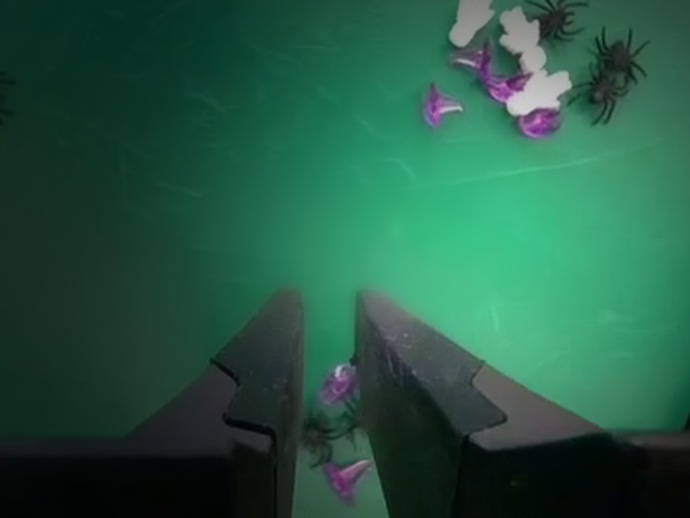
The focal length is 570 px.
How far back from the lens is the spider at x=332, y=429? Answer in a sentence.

From where the picture was taken, the spider at x=332, y=429 is about 283mm away.

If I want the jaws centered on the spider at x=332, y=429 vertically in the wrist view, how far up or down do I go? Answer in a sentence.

From the hand camera's perspective, the spider at x=332, y=429 is offset from the gripper centerline by 139mm down.

